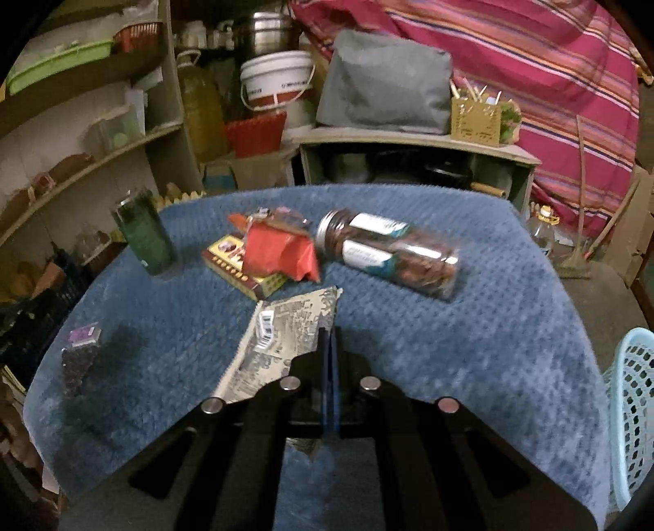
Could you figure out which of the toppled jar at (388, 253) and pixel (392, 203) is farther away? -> pixel (392, 203)
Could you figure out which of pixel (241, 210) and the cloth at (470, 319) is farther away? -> pixel (241, 210)
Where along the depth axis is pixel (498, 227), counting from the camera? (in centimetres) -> 29.1 cm
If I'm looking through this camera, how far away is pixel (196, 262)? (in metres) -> 0.316 m
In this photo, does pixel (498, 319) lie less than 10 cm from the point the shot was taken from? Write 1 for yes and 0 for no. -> 0
